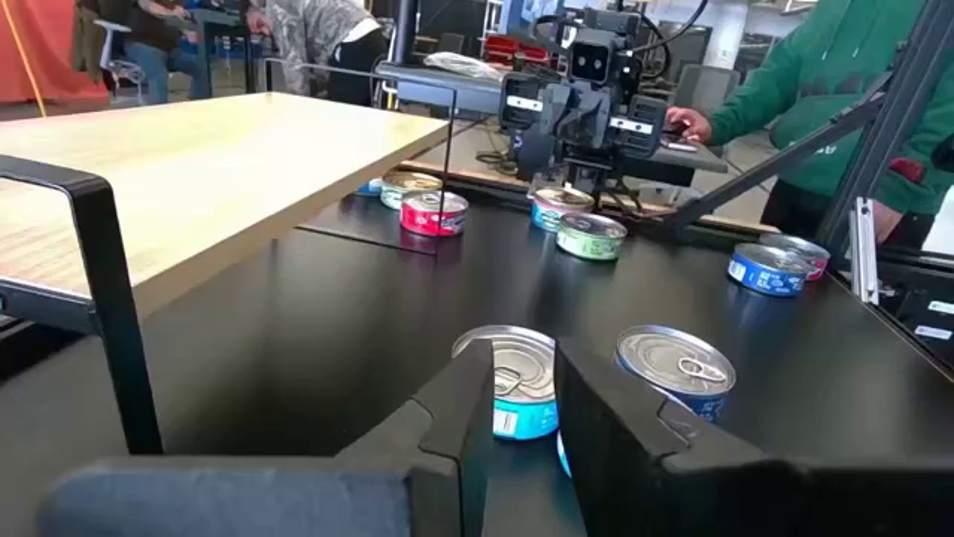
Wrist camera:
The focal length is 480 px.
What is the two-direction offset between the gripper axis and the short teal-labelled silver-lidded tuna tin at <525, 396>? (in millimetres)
17 to the right; 122 down
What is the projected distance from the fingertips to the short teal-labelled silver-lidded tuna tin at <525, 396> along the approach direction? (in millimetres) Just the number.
166
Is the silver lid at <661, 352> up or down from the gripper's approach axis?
down
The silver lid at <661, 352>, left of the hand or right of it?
right
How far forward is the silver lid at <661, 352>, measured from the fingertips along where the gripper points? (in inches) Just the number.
9.3
